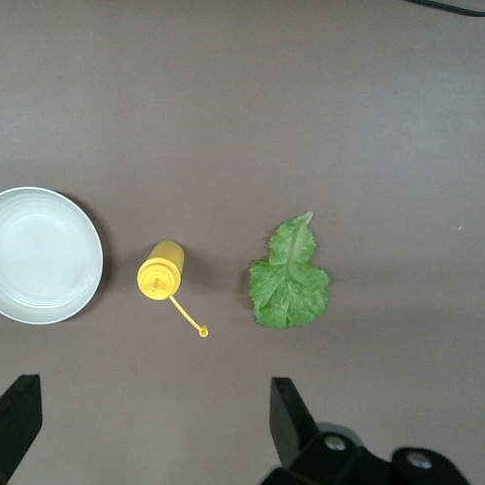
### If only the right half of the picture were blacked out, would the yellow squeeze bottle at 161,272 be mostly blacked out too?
no

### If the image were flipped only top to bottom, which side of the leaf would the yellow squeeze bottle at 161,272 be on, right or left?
left

